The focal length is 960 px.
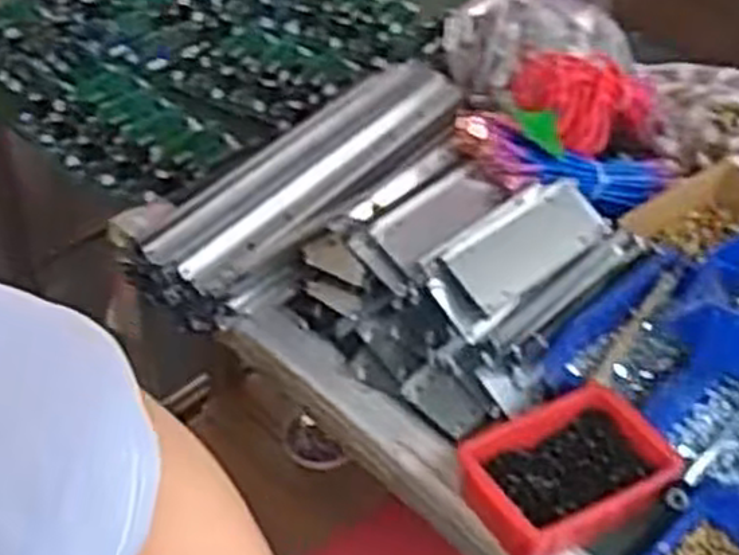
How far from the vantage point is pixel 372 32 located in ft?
4.54

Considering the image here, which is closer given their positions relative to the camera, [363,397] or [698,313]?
[698,313]

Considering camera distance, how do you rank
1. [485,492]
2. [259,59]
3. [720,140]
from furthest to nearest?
[259,59] > [720,140] > [485,492]

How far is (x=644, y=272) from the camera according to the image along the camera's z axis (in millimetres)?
845

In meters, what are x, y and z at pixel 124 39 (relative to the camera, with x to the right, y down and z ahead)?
(-0.345, -0.333, 1.351)

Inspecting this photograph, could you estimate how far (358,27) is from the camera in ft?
4.57

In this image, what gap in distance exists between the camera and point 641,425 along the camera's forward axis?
2.455ft

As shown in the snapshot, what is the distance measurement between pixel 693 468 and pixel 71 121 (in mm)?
821

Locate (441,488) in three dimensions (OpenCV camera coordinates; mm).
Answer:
(56, 166, 754)

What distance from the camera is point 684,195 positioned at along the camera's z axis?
98.2 centimetres

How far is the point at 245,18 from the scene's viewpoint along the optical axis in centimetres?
141.6

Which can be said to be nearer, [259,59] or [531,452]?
[531,452]

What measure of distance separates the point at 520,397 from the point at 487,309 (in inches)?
3.45

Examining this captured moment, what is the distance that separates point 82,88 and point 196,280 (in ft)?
1.83

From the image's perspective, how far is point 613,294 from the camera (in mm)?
836

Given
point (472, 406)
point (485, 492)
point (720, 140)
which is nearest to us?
point (485, 492)

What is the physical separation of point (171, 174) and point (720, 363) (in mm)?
636

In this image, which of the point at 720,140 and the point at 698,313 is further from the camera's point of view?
the point at 720,140

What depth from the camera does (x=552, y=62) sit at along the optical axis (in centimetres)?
103.5

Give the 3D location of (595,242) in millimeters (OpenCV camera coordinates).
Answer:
(199, -30, 864)

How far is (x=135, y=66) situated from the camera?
131.3 centimetres

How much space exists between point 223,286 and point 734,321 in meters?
0.40

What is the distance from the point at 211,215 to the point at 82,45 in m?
0.58
